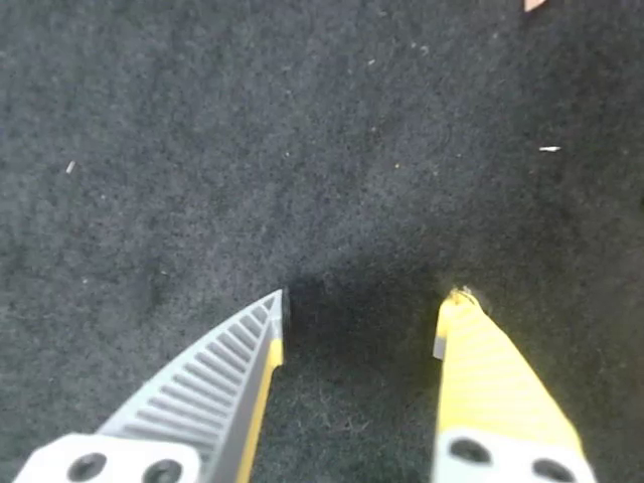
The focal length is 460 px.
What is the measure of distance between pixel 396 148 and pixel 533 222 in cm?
4.2

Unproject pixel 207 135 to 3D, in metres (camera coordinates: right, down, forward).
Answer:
(-0.026, -0.026, 0.117)

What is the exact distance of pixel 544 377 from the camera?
0.444ft

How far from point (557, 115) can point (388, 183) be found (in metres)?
0.045

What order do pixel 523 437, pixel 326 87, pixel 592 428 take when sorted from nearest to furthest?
pixel 523 437 < pixel 326 87 < pixel 592 428

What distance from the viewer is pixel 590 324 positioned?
131mm

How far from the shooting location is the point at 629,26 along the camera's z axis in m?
0.110

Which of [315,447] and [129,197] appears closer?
[129,197]

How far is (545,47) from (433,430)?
0.361ft

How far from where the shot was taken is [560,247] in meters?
0.125

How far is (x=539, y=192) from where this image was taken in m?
0.121

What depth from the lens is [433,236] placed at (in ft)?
0.406

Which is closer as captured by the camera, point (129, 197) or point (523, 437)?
point (523, 437)

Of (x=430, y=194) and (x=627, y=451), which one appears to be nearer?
(x=430, y=194)

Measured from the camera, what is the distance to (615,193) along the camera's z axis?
4.75 inches

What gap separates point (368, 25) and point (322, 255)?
0.192ft

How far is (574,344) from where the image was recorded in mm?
132

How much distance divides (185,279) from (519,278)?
9.2 centimetres

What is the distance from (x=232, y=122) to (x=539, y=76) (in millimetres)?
77

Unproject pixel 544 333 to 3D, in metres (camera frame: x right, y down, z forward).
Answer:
(0.067, 0.028, 0.132)

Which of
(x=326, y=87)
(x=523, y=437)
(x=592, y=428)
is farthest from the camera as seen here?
(x=592, y=428)

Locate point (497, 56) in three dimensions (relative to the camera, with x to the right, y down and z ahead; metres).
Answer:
(0.045, -0.044, 0.112)

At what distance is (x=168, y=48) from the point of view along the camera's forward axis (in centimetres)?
11.2
